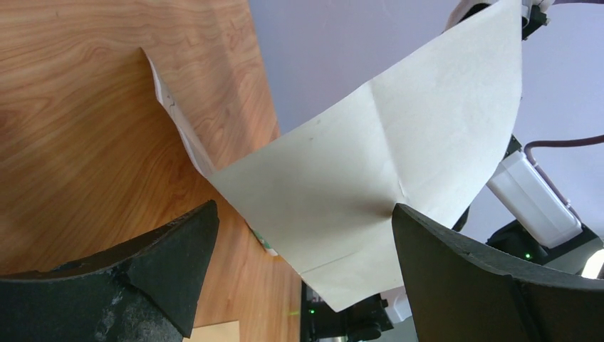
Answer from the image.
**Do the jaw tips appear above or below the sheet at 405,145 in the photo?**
below

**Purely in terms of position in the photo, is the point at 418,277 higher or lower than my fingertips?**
lower

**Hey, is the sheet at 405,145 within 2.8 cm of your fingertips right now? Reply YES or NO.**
NO

